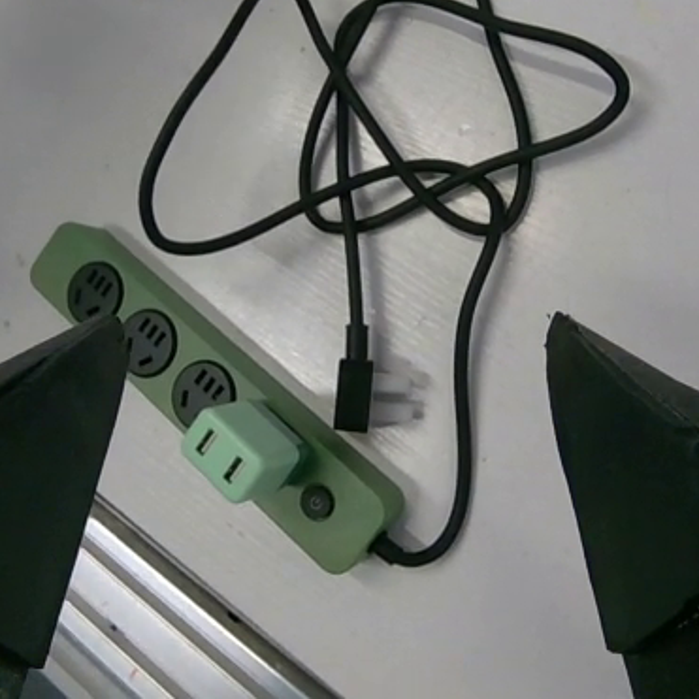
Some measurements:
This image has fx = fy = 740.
Splitting the photo into two halves along a vertical line through the gripper, is the pale green plug missing from the right or left part?
A) right B) left
A

Want the pale green plug closer to the image centre? Push it from which side, right or left?
A) left B) right
A

